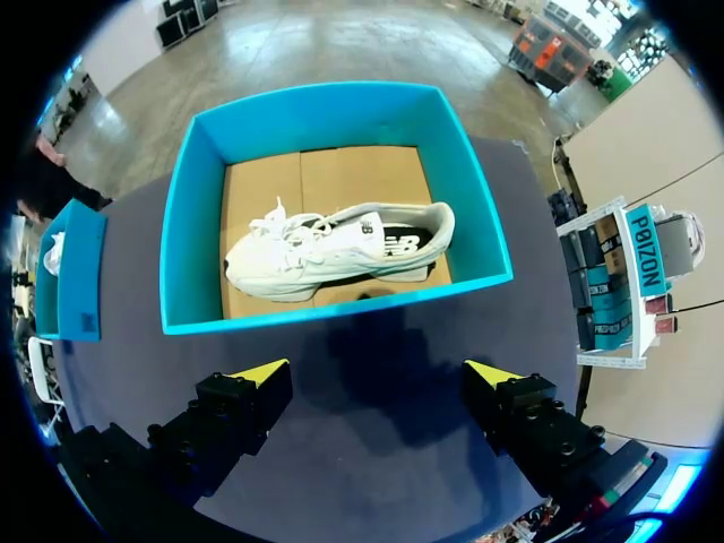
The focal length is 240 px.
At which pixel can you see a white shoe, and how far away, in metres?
(339, 250), 0.233 metres

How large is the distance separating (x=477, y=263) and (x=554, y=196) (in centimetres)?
138.9

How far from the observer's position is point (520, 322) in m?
0.37

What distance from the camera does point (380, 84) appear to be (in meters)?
0.25

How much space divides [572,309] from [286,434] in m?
0.62

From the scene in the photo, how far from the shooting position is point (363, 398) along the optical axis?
314 millimetres

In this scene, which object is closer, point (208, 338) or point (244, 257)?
point (244, 257)

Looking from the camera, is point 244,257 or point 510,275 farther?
point 244,257

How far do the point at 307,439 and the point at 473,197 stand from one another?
0.41m

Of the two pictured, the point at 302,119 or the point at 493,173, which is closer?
the point at 302,119

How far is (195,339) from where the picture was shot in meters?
0.29

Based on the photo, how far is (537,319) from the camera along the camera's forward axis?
381 mm

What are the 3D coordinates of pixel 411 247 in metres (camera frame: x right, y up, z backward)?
(0.044, 0.041, -0.311)

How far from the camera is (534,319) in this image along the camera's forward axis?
38.0cm

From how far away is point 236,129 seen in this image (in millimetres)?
262

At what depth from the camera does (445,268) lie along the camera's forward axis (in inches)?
14.17

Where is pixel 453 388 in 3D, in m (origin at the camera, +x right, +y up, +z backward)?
(0.119, -0.175, -0.336)

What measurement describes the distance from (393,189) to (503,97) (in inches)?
98.21
